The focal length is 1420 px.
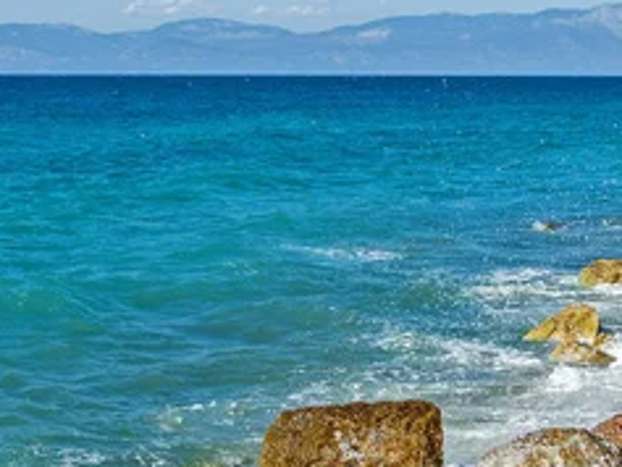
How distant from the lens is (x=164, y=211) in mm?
44632

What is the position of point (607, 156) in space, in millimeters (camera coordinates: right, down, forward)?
(13879, -3574, 68477)

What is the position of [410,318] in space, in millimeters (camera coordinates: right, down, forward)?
(1910, 1646, 27496)

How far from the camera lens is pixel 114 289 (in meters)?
30.6

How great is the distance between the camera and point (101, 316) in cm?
2769

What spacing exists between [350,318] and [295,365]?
3.98 m

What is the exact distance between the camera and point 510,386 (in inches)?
855

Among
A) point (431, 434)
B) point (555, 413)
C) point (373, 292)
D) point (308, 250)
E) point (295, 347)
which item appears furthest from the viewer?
point (308, 250)

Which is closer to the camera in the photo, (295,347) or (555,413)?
(555,413)

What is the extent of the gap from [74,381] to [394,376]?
5120mm

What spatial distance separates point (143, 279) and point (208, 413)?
38.5 feet

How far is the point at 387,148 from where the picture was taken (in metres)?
72.7

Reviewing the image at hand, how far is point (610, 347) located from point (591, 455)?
857cm

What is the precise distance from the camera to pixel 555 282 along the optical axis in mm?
31848

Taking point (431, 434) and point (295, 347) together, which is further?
point (295, 347)

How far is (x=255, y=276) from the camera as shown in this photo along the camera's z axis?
32.2m

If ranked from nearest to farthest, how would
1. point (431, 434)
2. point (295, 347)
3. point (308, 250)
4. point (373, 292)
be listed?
point (431, 434) → point (295, 347) → point (373, 292) → point (308, 250)

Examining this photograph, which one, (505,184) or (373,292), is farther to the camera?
(505,184)

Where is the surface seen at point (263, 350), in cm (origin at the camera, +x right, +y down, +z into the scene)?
(-83, 206, 2504)

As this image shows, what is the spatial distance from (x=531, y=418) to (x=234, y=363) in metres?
6.10

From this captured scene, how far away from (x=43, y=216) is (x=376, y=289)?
50.2 ft

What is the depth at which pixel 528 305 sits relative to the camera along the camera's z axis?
2868 centimetres

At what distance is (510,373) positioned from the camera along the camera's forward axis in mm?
22651
